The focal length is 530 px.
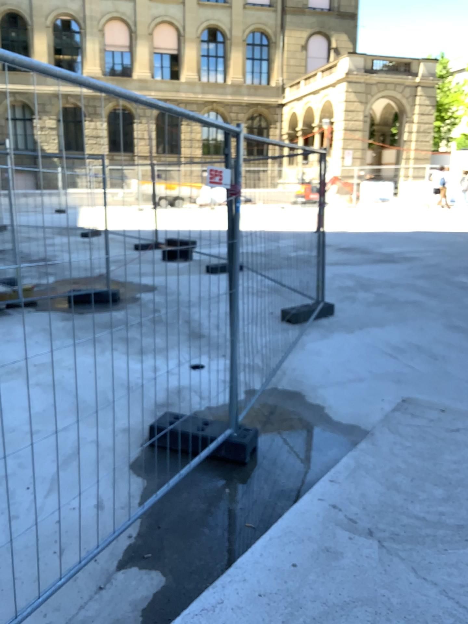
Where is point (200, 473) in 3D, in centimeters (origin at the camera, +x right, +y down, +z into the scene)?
(-21, 95, 308)

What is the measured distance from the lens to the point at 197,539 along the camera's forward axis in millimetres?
2525

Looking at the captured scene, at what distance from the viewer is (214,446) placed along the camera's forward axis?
3.23 m

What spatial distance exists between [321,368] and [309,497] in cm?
219

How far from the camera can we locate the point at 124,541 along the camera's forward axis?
2.53m

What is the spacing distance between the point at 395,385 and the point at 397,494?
1741 mm

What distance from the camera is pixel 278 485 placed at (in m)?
2.99

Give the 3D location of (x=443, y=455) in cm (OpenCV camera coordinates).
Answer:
(125, 87, 314)

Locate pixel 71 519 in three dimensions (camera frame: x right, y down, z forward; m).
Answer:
(-0.81, 1.03, 2.60)

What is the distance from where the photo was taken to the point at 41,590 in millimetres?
2232

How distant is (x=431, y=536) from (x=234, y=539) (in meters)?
0.91

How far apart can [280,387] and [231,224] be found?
185cm

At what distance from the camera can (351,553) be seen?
7.32 feet

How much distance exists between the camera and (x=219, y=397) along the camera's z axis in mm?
4078

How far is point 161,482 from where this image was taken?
304cm

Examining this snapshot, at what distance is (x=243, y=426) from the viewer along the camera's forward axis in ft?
11.7
